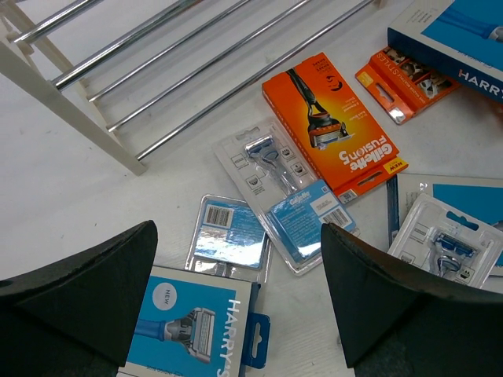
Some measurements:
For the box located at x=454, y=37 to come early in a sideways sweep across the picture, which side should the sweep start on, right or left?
Right
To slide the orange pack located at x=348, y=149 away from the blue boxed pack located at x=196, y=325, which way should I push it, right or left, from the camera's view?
Right
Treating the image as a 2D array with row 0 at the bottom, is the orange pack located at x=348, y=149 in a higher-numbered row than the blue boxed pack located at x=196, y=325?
Yes
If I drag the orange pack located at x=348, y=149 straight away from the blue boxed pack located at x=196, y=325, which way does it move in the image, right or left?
Right
